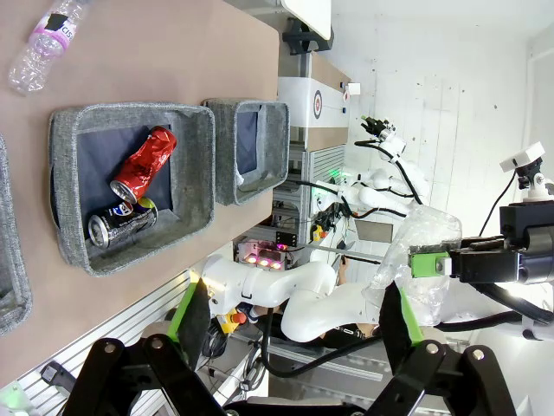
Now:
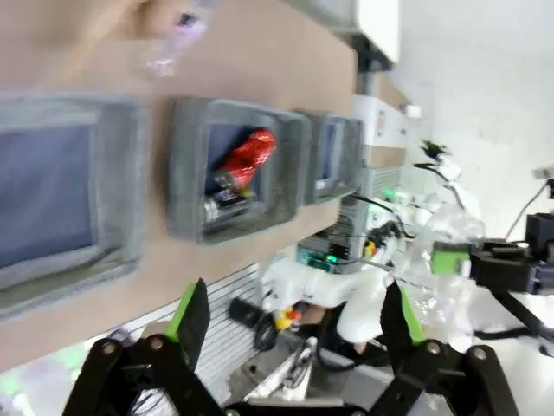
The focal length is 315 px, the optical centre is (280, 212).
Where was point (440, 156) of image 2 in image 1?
[382, 132]
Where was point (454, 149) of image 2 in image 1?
[398, 123]
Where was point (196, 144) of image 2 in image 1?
[68, 162]
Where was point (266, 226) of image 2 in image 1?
[177, 237]
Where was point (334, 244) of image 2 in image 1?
[281, 232]
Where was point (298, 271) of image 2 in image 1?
[235, 272]
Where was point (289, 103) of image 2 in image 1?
[198, 95]
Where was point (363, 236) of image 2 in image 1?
[310, 221]
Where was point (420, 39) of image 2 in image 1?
[358, 15]
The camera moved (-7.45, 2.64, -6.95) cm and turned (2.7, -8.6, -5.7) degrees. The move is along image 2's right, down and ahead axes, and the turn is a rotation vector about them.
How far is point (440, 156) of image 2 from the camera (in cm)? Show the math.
Same point in image 1: (382, 132)
Lens distortion: too large to triangulate
Estimated depth ≈ 182.2 cm
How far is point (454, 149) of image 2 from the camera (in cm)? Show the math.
Same point in image 1: (398, 123)
Lens distortion: too large to triangulate
Estimated depth ≈ 305.0 cm
